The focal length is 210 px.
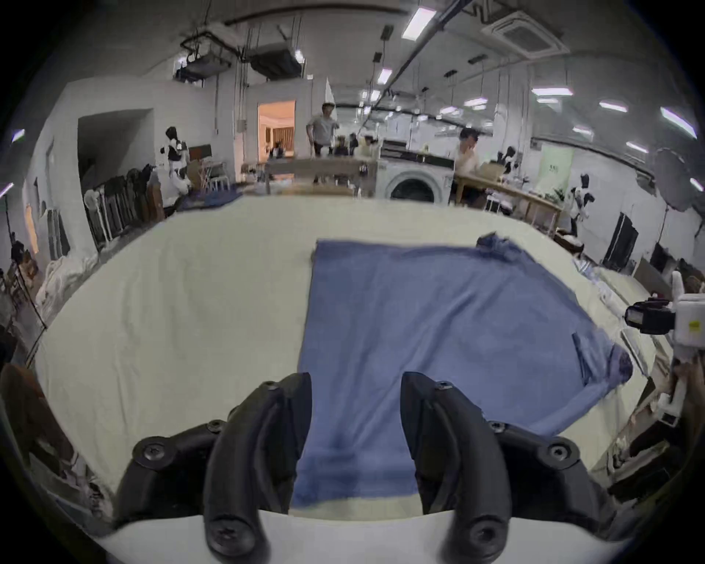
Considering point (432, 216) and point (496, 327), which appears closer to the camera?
point (496, 327)

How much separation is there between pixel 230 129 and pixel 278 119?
57.10 inches

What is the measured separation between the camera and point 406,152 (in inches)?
48.09

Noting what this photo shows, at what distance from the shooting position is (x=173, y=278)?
32.4cm

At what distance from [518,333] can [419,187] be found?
4.552ft

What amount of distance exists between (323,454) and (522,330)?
349mm

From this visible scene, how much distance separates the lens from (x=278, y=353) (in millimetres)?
232

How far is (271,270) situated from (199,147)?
541.8 cm

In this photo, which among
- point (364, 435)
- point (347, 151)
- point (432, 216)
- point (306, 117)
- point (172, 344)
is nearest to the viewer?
point (364, 435)

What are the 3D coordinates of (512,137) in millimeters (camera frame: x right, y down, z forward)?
(4684, -4281, 3948)

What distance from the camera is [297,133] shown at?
4.776m

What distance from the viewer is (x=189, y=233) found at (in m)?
0.508

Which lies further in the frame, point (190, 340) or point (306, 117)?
point (306, 117)

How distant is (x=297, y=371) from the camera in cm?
21.2

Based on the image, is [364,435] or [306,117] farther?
[306,117]

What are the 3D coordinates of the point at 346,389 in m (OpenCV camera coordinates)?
(-0.007, 0.109, 0.197)

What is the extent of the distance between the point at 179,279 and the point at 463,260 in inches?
24.02

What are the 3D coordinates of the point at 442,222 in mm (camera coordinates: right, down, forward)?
(340, -229, 725)

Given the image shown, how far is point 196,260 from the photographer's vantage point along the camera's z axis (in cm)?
38.3

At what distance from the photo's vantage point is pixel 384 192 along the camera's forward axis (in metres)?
1.396

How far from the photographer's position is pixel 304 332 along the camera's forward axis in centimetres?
25.8

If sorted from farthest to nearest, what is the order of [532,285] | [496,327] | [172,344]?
[532,285]
[496,327]
[172,344]

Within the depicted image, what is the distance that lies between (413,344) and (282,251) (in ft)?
1.079
